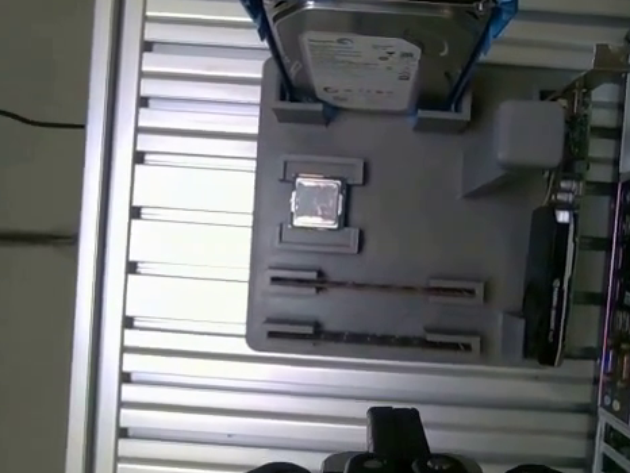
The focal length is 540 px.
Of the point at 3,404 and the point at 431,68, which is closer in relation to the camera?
the point at 431,68

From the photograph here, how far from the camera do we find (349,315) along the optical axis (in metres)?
0.37

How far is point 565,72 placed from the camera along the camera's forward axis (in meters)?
0.37

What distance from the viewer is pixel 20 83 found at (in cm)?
124.0

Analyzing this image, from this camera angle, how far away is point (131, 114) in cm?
39.3

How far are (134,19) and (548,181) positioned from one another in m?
0.31

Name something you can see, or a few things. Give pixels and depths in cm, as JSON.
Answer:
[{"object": "hard drive", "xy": [376, 50], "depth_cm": 26.9}, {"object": "green card", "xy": [552, 296], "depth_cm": 28.9}, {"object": "ram", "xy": [376, 288], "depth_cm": 36.5}, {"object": "processor chip", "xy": [315, 203], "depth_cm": 36.1}, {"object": "grey holder", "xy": [398, 241], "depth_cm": 36.7}]

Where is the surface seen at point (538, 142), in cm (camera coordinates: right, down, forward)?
(9.8, -4.1, 22.9)

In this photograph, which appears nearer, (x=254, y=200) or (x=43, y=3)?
(x=254, y=200)

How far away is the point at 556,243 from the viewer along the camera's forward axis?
0.945 feet

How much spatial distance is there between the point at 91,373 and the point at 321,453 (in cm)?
17.4

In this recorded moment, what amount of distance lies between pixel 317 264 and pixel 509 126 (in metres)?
0.17

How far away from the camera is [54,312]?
46.68 inches

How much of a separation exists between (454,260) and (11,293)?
113.3 centimetres

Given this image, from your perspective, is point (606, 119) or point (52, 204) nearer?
point (606, 119)

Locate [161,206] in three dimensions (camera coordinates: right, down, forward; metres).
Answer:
(-0.108, -0.021, 0.390)

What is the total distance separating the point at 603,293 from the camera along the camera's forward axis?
0.36 metres

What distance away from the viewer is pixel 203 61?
0.39m
